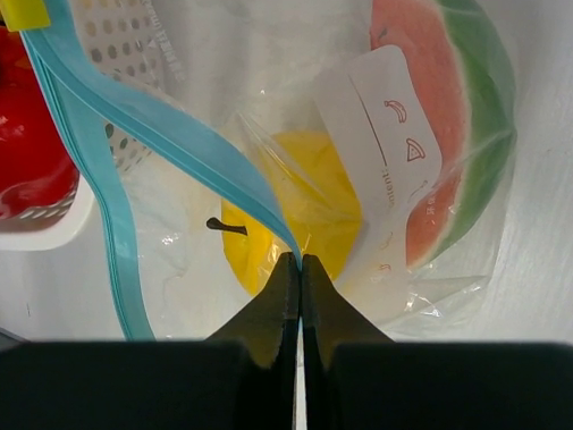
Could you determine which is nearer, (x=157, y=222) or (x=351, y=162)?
(x=351, y=162)

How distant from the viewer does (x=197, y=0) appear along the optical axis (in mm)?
247

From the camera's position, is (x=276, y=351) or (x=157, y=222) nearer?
(x=276, y=351)

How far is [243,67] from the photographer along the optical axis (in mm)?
250

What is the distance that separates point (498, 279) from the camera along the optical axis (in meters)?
0.233

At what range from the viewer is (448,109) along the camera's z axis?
0.639 feet

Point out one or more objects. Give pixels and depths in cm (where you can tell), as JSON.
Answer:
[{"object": "yellow fruit", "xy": [301, 212]}, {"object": "watermelon slice", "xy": [448, 144], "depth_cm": 19.8}]

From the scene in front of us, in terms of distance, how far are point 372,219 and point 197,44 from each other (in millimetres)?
146

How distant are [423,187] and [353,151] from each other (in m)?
0.037

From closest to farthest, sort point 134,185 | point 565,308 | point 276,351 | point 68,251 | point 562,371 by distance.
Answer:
point 562,371
point 276,351
point 565,308
point 134,185
point 68,251

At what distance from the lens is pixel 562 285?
22.0 cm

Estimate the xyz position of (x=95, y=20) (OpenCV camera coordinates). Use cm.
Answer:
(-8.5, -8.6, 19.7)

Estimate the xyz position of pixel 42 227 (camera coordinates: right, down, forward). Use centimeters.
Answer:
(-13.2, 0.7, 24.4)

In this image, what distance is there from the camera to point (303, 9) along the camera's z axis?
224 millimetres

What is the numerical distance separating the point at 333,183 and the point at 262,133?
0.253 ft

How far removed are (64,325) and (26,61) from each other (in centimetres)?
31.0

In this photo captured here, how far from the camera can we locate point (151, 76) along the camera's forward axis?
256 mm

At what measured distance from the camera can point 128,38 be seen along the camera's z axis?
227mm
